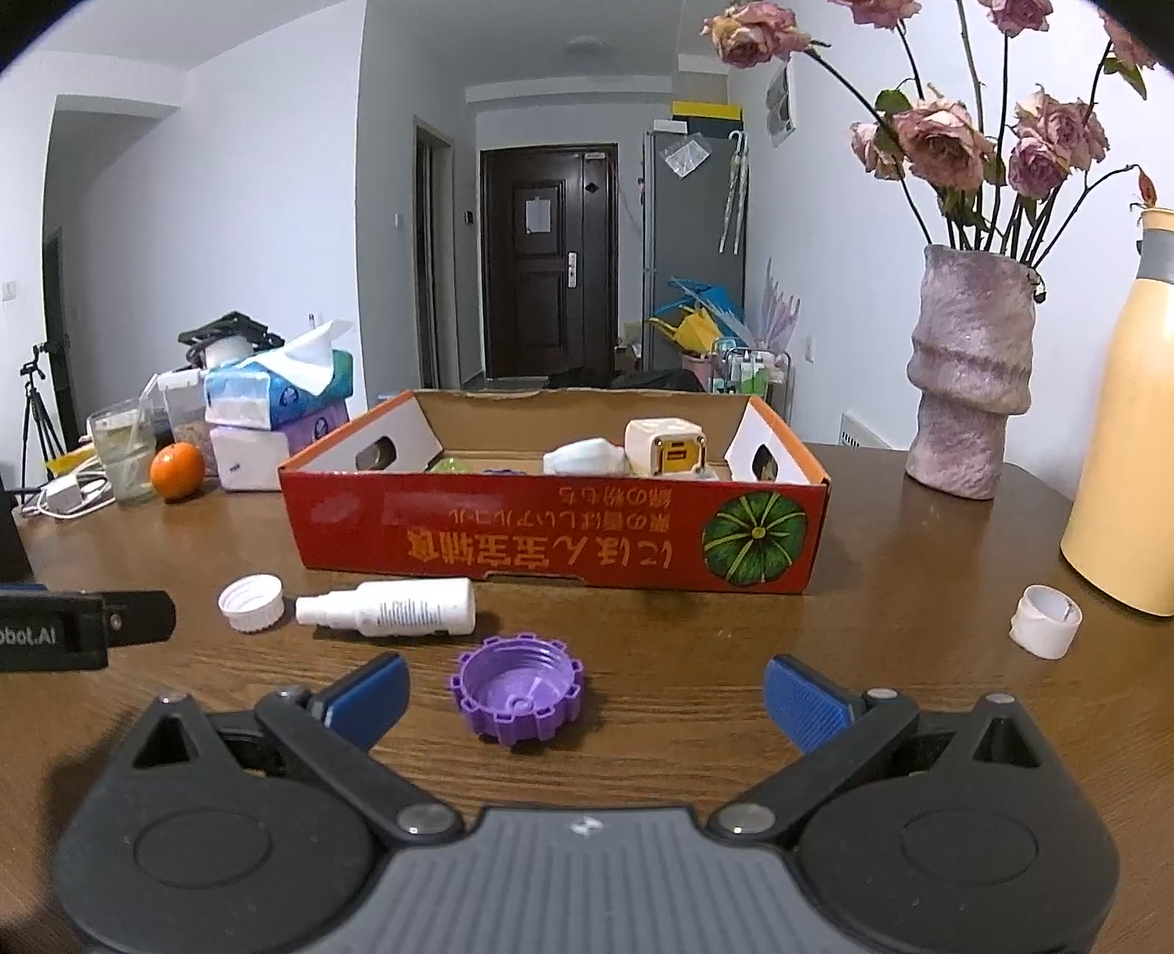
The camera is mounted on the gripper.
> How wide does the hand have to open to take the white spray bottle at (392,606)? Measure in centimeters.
2.8 cm
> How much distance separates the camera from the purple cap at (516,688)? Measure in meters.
0.230 m
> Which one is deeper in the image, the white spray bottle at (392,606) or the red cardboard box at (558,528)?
the red cardboard box
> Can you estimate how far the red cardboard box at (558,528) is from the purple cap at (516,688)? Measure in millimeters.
97 mm
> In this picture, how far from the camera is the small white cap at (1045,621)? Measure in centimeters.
22.7 cm
